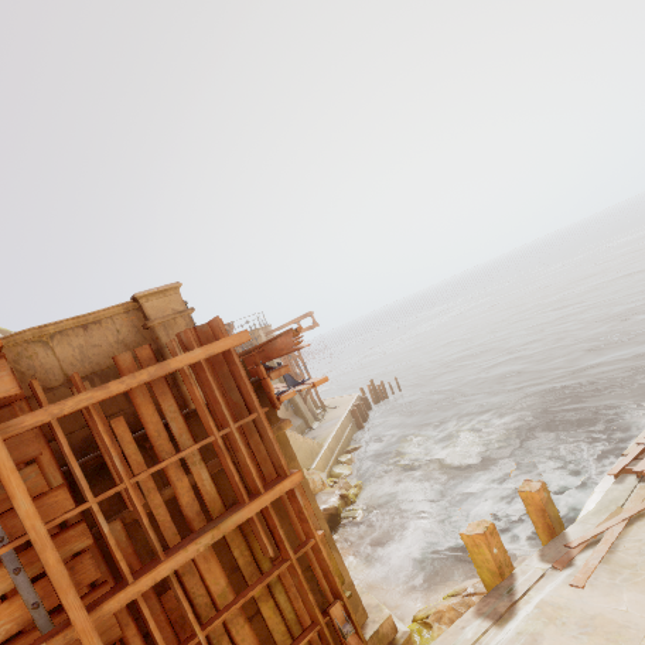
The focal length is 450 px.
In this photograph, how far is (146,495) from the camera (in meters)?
4.55

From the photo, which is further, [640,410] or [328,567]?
[640,410]

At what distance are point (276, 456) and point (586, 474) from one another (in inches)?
498

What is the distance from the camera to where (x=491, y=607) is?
618 cm

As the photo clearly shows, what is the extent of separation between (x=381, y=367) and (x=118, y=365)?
58.0m

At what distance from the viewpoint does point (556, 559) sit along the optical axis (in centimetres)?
711

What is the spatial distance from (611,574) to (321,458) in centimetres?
1479

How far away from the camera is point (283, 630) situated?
5.00 m

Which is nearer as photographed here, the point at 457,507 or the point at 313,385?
the point at 313,385

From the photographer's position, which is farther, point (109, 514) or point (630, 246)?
point (630, 246)

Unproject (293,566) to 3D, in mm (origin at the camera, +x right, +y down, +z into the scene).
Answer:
(-352, 2944, 5116)

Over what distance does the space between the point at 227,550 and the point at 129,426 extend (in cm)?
184

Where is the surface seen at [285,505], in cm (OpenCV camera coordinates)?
(-48, 236, 551)

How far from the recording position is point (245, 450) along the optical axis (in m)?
5.15

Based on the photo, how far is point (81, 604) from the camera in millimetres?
3624

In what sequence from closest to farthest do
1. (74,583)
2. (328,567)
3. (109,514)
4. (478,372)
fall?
(74,583)
(109,514)
(328,567)
(478,372)

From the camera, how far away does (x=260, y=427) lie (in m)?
5.49

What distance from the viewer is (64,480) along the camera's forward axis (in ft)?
13.6

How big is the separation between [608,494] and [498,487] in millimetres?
6277

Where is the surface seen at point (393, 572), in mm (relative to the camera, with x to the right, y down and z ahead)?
(1950, 6916, 11852)

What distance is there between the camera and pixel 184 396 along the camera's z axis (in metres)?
5.26

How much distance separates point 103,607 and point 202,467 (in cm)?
166

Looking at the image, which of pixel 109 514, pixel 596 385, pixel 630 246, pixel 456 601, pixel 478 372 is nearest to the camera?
pixel 109 514
